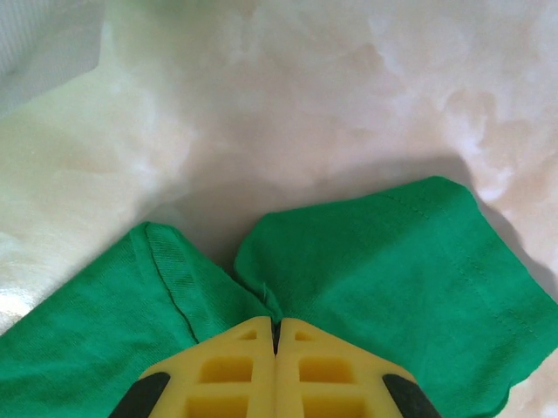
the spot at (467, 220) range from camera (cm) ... 14.3
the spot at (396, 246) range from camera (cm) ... 13.5
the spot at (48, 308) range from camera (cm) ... 12.6
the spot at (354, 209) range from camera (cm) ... 13.4
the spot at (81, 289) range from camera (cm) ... 12.6
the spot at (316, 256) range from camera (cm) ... 13.2
